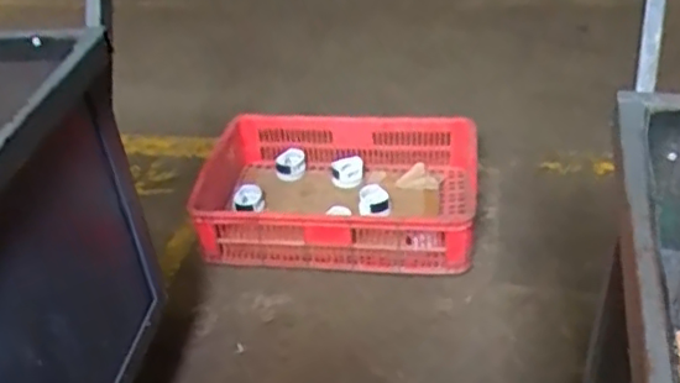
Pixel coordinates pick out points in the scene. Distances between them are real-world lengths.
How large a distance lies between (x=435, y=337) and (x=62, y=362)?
718 millimetres

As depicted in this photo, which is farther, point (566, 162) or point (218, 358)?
point (566, 162)

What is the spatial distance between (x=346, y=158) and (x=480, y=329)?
58.3cm

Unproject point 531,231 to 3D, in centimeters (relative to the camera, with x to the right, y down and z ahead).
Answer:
(41.9, 8.8, 158.9)

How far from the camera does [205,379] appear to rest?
1.355 metres

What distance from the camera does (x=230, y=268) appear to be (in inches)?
61.20

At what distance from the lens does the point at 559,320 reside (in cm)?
144.9

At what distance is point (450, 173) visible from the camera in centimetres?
179.5

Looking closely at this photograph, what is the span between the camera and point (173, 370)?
4.598 feet

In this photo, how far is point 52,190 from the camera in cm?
85.9

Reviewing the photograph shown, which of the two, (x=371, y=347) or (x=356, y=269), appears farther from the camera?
(x=356, y=269)

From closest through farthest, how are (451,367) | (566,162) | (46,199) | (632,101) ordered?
(632,101) → (46,199) → (451,367) → (566,162)

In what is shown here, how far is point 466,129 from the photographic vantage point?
5.809ft

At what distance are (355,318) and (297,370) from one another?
16.3 cm

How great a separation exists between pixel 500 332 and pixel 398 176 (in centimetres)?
53.5

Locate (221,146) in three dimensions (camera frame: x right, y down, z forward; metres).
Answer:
(-0.289, -0.110, 1.773)

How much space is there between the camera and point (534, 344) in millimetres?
1421

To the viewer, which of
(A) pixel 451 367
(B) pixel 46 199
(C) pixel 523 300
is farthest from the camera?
(C) pixel 523 300

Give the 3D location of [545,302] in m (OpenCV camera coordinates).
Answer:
(0.420, 0.226, 1.478)

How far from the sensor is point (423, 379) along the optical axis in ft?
4.289

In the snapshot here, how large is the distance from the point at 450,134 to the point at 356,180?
261mm

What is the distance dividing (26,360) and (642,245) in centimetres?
65.7
